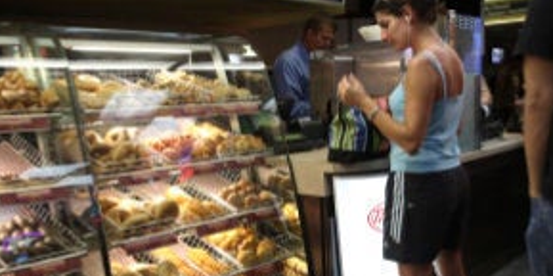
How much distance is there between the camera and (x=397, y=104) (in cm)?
276

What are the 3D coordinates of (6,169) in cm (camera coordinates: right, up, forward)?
(-115, -14, 257)

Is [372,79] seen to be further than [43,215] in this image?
Yes

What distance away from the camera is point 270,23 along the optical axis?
7190mm

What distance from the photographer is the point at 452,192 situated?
2.68 m

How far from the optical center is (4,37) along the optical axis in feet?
8.55

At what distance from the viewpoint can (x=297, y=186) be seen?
3298 mm

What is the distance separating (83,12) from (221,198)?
3.27m

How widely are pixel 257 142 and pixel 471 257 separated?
2262 mm

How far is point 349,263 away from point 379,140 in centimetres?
72

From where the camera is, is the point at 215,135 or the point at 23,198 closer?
the point at 23,198

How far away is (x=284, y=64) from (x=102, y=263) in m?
3.37

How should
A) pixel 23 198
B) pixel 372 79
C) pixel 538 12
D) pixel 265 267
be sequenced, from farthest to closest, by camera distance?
pixel 372 79 → pixel 265 267 → pixel 23 198 → pixel 538 12

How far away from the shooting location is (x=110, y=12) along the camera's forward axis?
5783 mm

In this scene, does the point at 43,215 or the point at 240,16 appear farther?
the point at 240,16

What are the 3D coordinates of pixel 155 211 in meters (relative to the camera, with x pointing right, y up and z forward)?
(-0.57, -0.36, 2.81)

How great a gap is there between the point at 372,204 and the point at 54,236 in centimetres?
167

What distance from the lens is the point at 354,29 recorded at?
9.46m

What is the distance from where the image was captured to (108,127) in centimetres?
288

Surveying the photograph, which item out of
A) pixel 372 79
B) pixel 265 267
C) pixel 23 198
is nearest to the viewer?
pixel 23 198

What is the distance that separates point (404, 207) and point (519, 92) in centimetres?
587

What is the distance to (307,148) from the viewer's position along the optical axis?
397 cm

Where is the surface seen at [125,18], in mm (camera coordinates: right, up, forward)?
(-1509, 1201, 6008)
